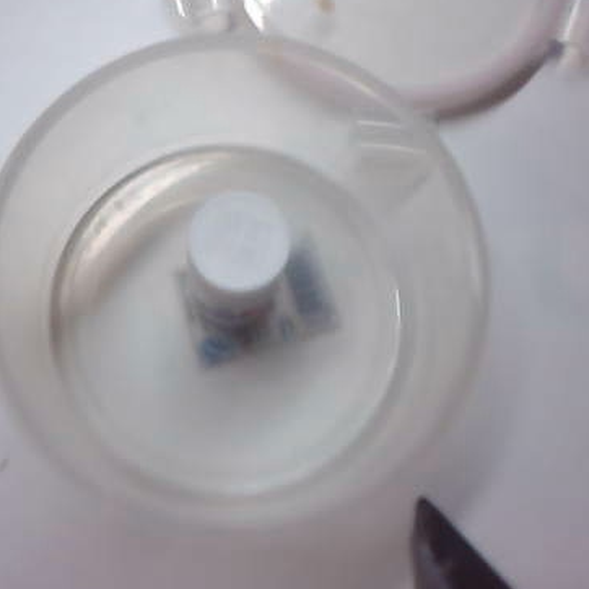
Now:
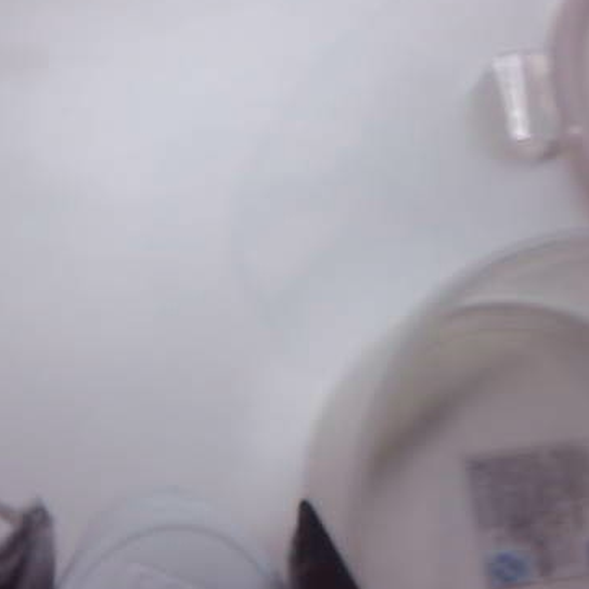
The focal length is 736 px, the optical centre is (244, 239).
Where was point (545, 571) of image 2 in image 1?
[246, 344]
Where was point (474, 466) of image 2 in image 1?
[181, 273]
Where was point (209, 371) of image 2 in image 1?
out of view
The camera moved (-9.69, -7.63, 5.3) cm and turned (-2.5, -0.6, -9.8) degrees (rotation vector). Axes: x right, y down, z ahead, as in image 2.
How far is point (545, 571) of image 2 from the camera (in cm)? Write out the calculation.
Same point in image 1: (246, 344)
Lens distortion: small
Corrected for the turn = (246, 344) rotated by (2.5, 0.6, 9.8) degrees = (239, 311)
Shift in x = 239 - 545 = -306 px
Pixels from centre = 239 - 244 = -5 px
Depth = (focal length * move right - pixels from centre * move ahead) / shift = (736 * (-9.69) - (-5) * 5.3) / (-306) = (-7131.84 - (-26.5)) / (-306) = -7105.34 / (-306) = 23.2 cm
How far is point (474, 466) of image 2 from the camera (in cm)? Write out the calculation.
Same point in image 1: (181, 273)
Lens distortion: small
Corrected for the turn = (181, 273) rotated by (2.5, 0.6, 9.8) degrees = (187, 230)
Shift in x = 187 - 474 = -287 px
Pixels from centre = 187 - 244 = -57 px
Depth = (focal length * move right - pixels from centre * move ahead) / shift = (736 * (-9.69) - (-57) * 5.3) / (-287) = (-7131.84 - (-302.1)) / (-287) = -6829.74 / (-287) = 23.8 cm
